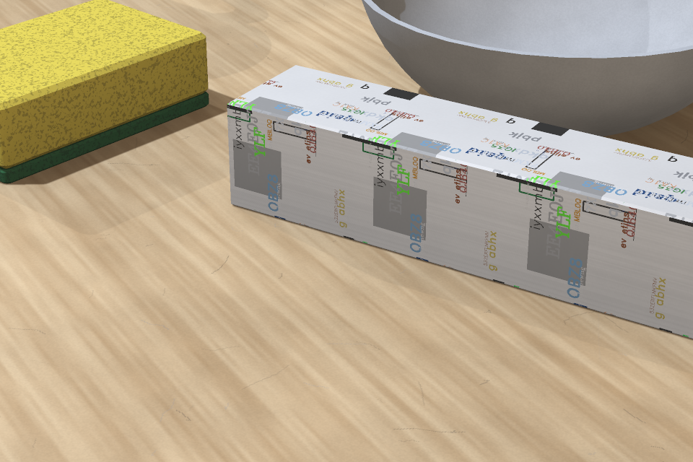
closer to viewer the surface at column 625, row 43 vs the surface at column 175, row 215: the surface at column 175, row 215
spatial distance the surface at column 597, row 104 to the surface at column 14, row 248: 8.8 inches
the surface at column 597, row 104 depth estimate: 23.2 inches
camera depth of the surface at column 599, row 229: 19.6 inches
